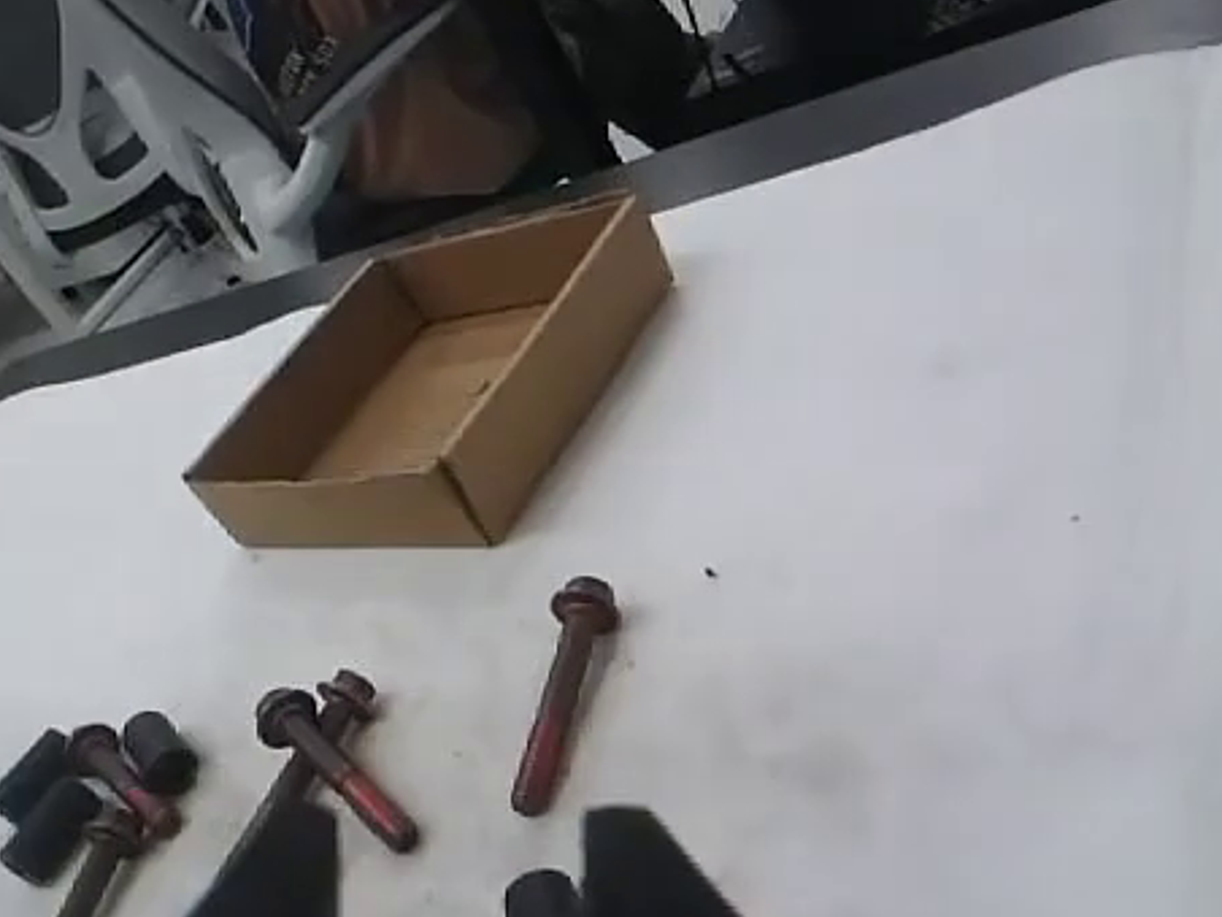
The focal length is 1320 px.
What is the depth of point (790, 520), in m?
0.38
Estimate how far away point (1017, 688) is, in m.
0.30
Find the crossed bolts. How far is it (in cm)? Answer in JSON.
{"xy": [341, 769], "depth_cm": 38.4}
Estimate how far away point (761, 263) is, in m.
0.50
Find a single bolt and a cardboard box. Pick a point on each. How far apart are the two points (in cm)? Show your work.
Single bolt: pixel (558, 691), depth ~ 36.7 cm
Cardboard box: pixel (341, 509), depth ~ 48.3 cm
Offset in the image plane ~ 8.9 cm
Depth offset = 48.3 - 36.7 = 11.6 cm
Distance = sqrt(offset in the image plane**2 + depth offset**2) = sqrt(8.9**2 + 11.6**2) = 14.6 cm
